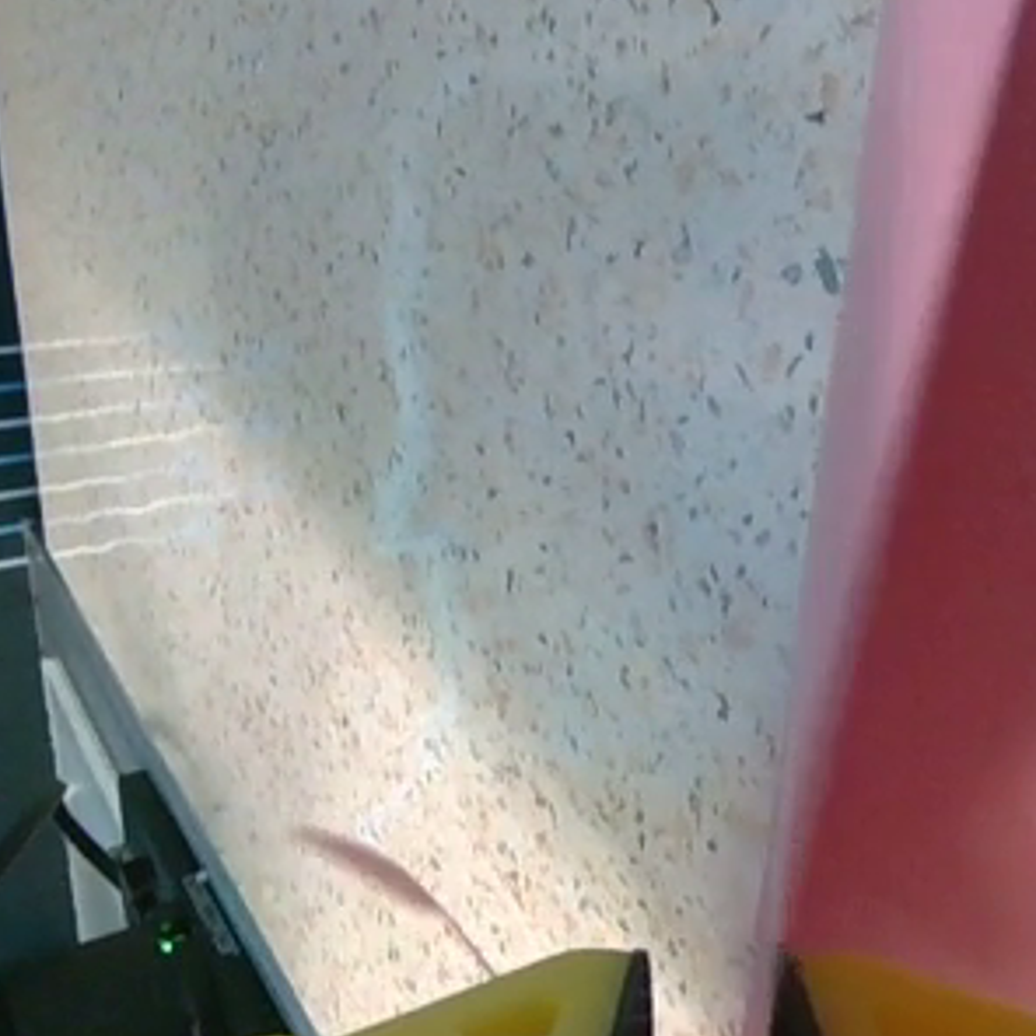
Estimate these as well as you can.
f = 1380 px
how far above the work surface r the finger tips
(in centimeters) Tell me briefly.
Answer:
The drop is 5.0 centimetres.
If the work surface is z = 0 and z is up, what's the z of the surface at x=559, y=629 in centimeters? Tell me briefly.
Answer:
It's 0.0 centimetres up.
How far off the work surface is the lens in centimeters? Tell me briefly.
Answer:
It's 9.6 centimetres up.
